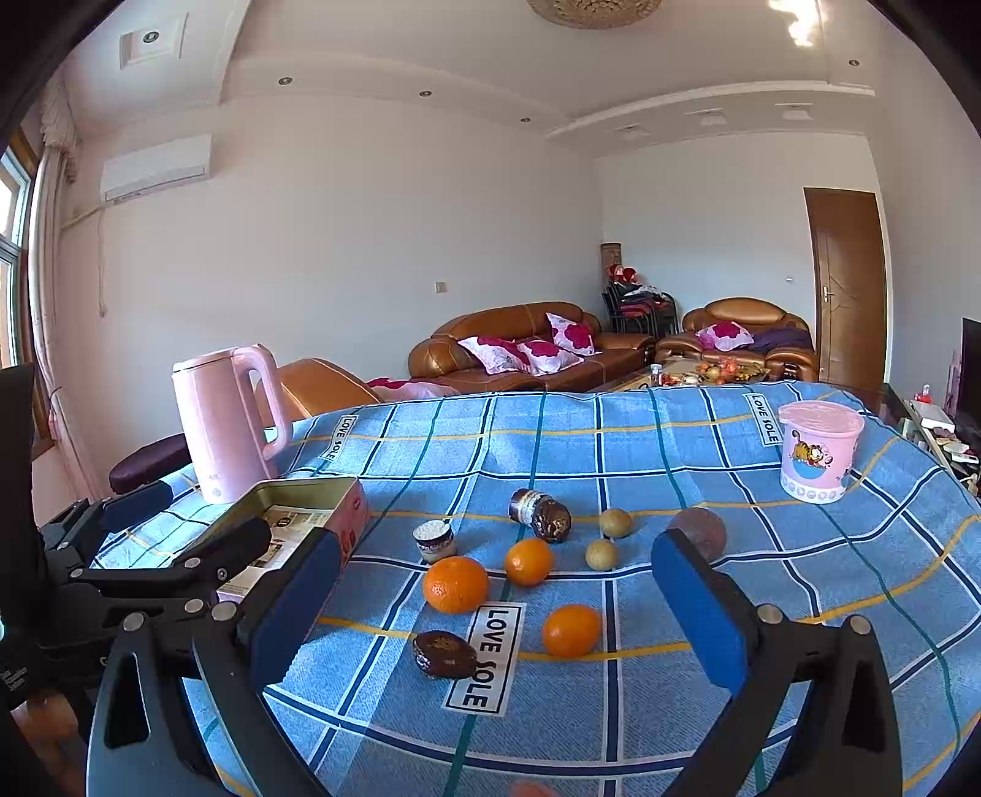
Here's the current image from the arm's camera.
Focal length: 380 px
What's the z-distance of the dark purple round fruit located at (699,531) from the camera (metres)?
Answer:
0.236 metres
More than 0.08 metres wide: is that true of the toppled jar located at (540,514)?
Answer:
no
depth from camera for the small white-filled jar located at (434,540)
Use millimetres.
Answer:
295 millimetres
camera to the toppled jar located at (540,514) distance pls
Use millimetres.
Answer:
309 millimetres
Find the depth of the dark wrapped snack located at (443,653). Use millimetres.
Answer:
186 millimetres
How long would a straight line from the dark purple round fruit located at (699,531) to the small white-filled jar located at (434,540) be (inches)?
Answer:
8.1 inches
